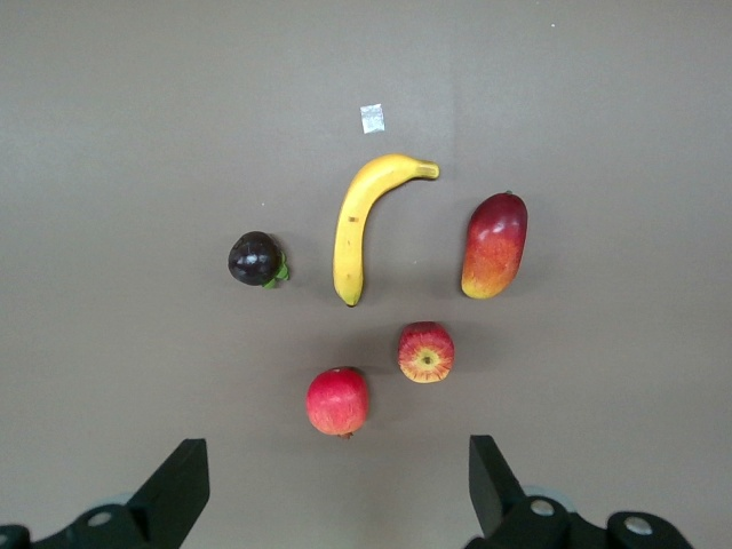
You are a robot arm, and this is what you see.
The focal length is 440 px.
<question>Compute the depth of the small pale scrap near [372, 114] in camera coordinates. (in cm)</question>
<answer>About 50.2 cm from the camera.</answer>
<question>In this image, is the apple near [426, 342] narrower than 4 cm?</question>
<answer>no</answer>
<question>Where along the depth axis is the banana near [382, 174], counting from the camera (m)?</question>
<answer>Roughly 0.486 m.</answer>
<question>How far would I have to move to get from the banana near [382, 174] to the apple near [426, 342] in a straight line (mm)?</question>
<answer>approx 192 mm</answer>
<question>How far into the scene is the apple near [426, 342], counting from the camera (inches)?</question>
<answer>It's 19.6 in away.</answer>
